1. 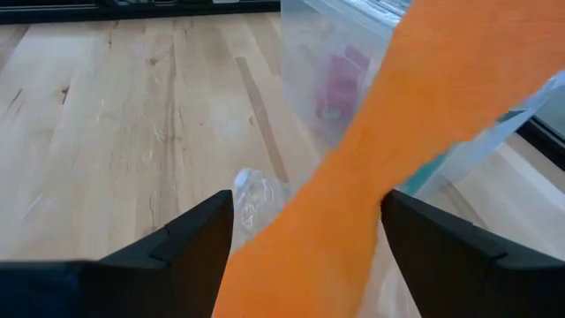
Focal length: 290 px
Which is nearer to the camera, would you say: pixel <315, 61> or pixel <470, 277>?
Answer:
pixel <470, 277>
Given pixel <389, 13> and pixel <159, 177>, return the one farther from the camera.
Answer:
pixel <159, 177>
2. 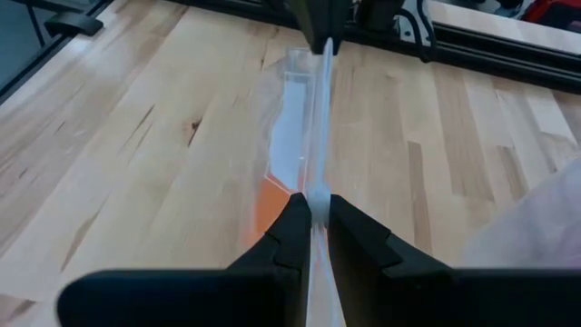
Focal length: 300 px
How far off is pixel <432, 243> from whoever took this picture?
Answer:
25.9 cm
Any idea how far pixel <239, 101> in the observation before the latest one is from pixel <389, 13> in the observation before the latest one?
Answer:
22.1 cm
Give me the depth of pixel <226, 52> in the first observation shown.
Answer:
44.6 cm
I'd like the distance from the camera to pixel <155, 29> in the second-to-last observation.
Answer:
48.2 cm
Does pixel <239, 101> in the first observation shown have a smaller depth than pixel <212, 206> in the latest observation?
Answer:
no
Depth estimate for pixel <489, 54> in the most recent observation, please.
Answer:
42.4 cm
